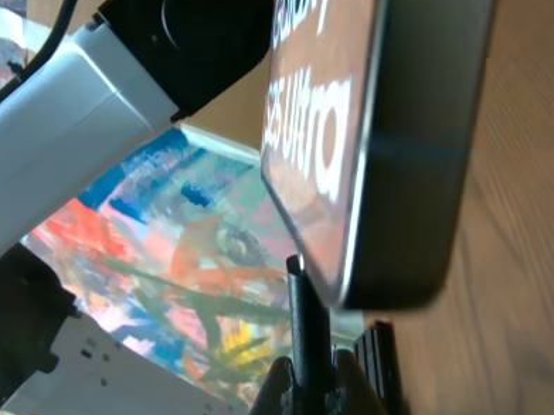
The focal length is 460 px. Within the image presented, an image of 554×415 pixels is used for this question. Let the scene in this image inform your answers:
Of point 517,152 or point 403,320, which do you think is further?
point 403,320

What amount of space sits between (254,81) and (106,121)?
57.7 cm

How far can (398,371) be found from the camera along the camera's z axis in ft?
1.67

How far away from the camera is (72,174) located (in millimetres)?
236

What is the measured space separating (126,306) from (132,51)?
109.2 cm

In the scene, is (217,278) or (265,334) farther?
(265,334)

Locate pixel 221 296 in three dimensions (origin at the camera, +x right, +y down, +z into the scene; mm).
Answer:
(-134, 221, 1142)

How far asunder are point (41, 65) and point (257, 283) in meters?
0.91

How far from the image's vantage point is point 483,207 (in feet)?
1.52

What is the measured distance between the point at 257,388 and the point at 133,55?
1.34 metres

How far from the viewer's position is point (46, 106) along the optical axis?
0.22 metres

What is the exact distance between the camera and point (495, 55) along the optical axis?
54.1 centimetres

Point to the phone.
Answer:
(410, 138)

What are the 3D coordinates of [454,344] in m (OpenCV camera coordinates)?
(0.173, 0.134, 0.435)

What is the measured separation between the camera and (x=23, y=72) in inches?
8.90

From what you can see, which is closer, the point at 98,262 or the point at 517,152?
the point at 517,152

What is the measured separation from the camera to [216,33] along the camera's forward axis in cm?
19.6

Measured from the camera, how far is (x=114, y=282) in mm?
1144
